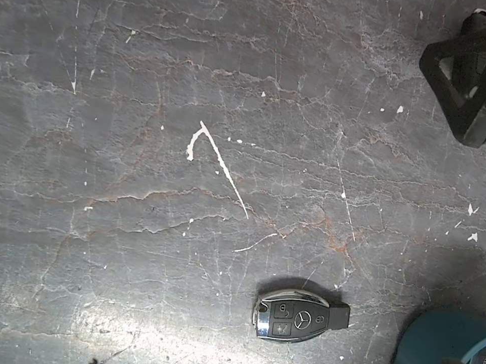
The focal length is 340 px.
Length of the black car key at (294, 315)?
Based on the photo, the length of the black car key at (294, 315) is estimated at 7.5 centimeters.
